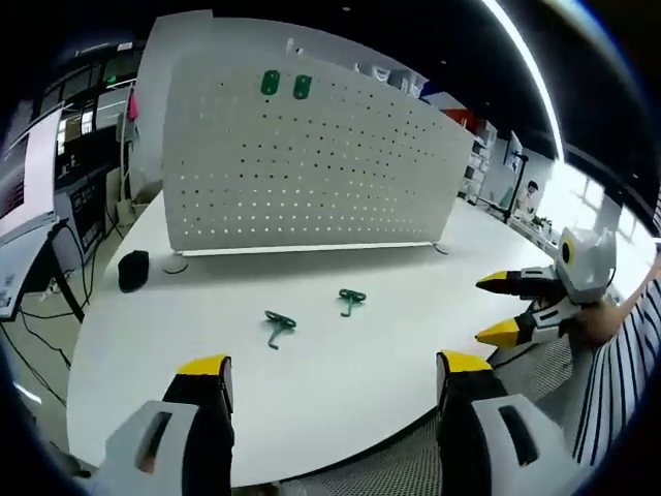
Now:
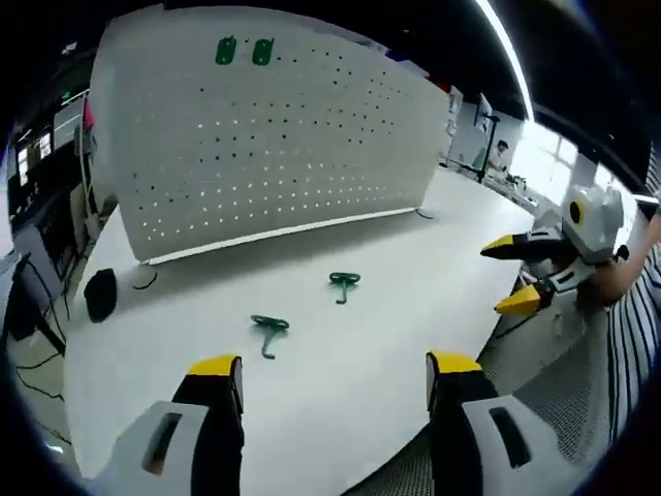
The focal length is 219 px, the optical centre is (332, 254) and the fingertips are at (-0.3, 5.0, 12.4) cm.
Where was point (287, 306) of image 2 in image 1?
[298, 310]
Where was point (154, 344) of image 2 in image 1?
[175, 320]
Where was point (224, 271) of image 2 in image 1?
[249, 272]
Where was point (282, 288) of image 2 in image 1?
[296, 295]
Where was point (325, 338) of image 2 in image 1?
[326, 342]
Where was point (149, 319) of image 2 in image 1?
[174, 300]
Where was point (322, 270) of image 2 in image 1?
[334, 286]
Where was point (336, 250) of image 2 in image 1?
[350, 271]
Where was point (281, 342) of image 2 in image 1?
[287, 338]
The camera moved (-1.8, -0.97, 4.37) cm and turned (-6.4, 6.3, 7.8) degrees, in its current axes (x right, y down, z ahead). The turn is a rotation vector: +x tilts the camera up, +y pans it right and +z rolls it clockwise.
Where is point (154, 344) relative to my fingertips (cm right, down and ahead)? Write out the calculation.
Match in image 1: (175, 320)
Lens distortion: too large to triangulate
Estimated depth ≈ 17.7 cm
Right of the camera ≈ -20.9 cm
Down from the camera ≈ 10.6 cm
From the fingertips = (right, down, depth) - fingertips = (-20.9, 10.6, 17.7) - (-0.3, 5.0, 12.4) = (-20.6, 5.6, 5.3) cm
Between the fingers? no
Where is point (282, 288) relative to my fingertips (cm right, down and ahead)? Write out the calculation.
Match in image 1: (296, 295)
Lens distortion: too large to triangulate
Estimated depth ≈ 29.2 cm
Right of the camera ≈ -6.8 cm
Down from the camera ≈ 4.7 cm
From the fingertips = (right, down, depth) - fingertips = (-6.8, 4.7, 29.2) - (-0.3, 5.0, 12.4) = (-6.5, -0.3, 16.8) cm
Between the fingers? no
